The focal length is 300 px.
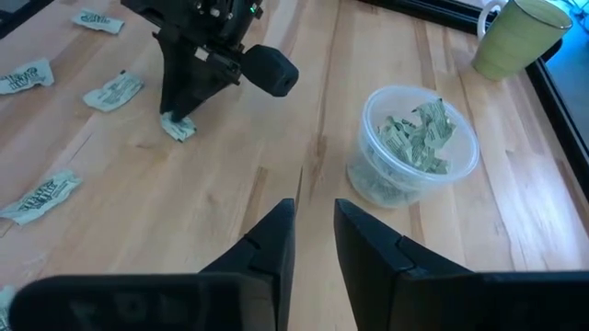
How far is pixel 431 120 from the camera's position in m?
0.265

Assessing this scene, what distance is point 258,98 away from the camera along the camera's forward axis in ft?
1.170

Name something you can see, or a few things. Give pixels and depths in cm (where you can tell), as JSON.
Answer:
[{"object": "counter", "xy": [277, 138], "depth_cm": 32.9}, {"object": "clear cup", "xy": [421, 145]}, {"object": "crumpled packet", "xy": [181, 130], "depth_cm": 30.5}]

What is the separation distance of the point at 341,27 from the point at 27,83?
0.418 metres

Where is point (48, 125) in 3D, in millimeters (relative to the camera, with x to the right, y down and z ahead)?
(-233, -37, 283)

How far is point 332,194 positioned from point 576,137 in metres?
0.374

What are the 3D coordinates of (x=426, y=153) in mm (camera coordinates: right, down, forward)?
(117, -10, 261)

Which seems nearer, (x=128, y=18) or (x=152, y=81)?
(x=152, y=81)

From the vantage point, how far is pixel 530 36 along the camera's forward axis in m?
0.407

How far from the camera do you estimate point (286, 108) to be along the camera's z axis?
35.6 centimetres

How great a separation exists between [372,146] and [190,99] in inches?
7.12

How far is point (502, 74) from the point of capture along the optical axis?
18.34 inches

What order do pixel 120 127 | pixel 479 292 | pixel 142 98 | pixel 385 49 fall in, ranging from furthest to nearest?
pixel 385 49 > pixel 142 98 > pixel 120 127 > pixel 479 292

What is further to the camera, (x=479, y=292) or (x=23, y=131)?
(x=23, y=131)

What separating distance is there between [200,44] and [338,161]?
179 mm

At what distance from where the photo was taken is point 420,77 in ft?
1.461

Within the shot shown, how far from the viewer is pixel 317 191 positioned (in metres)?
0.301

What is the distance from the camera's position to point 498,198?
0.342 m
